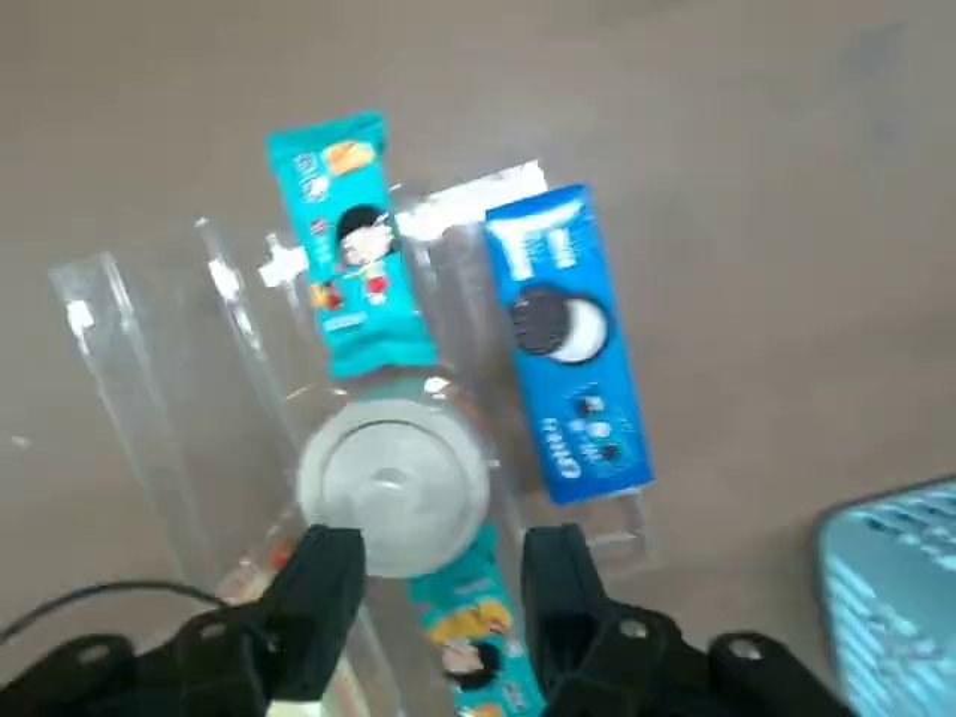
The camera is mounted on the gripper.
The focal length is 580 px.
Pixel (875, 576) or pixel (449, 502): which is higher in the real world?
Pixel (449, 502).

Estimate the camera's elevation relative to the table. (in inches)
Approximately 16.0 inches.

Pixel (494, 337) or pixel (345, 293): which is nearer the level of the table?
Pixel (494, 337).

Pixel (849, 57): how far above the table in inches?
Approximately 0.0 inches.

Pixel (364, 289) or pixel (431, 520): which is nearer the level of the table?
Pixel (364, 289).

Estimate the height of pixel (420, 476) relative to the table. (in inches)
Approximately 7.0 inches.

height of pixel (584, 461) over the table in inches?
Approximately 3.4 inches.

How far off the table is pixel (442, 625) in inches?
Approximately 5.1 inches.

